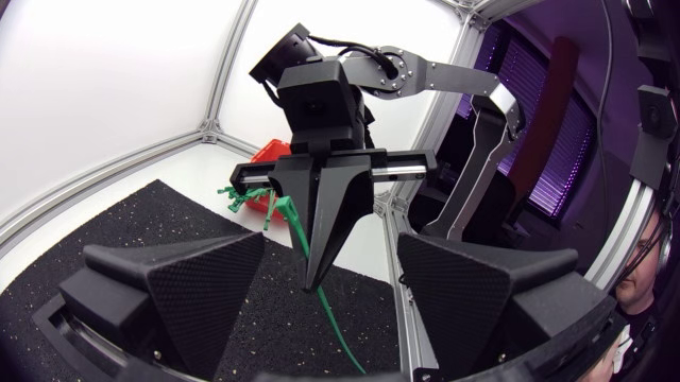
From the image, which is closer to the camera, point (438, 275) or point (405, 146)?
point (438, 275)

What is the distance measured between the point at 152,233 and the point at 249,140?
53.4 cm

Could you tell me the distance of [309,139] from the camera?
0.170m

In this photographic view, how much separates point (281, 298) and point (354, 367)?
0.527 ft

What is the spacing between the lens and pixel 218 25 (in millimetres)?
598

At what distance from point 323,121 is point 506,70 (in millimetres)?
2823

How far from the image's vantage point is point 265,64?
0.652ft

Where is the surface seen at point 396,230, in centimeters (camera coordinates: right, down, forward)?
(19.3, 16.7, 66.4)

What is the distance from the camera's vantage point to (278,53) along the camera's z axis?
0.192 m

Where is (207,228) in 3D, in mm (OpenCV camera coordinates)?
(-236, 108, 414)

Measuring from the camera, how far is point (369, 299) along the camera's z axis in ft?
1.339

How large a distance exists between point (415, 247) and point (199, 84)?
0.800 metres

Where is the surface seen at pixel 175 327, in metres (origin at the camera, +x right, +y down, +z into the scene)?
(-0.038, 0.038, 0.041)

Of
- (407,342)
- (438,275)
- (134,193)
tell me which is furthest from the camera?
(134,193)

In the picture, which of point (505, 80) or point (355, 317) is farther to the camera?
point (505, 80)

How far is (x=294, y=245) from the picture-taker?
13.4cm

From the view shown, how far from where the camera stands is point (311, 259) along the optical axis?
127mm

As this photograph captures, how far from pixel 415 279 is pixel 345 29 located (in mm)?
759

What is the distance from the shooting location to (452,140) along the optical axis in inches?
59.59

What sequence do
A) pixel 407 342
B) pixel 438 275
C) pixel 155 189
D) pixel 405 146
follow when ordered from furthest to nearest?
pixel 405 146 → pixel 155 189 → pixel 407 342 → pixel 438 275

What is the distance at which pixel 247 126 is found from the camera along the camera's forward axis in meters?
0.802

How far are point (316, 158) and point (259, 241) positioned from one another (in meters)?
0.083

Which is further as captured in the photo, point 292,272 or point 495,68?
point 495,68
